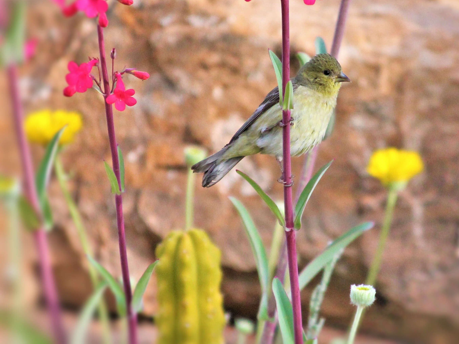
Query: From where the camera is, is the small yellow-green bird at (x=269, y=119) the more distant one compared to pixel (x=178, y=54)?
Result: no
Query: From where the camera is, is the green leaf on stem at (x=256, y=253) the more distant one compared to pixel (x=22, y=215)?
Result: no
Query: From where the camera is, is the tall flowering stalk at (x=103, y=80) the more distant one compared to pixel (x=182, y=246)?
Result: no
